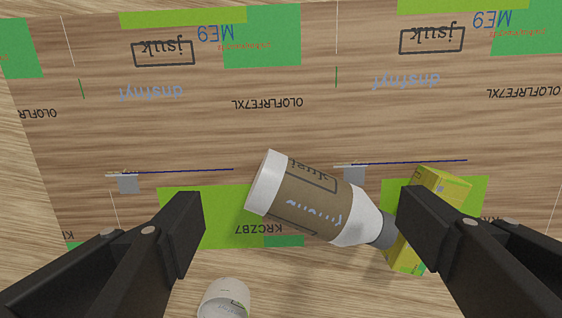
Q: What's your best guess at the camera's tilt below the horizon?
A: 73 degrees
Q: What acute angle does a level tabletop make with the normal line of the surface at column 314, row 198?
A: 62 degrees
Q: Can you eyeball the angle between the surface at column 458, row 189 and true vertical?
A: 90 degrees
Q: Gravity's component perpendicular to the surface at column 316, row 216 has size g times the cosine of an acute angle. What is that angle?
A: 1 degree
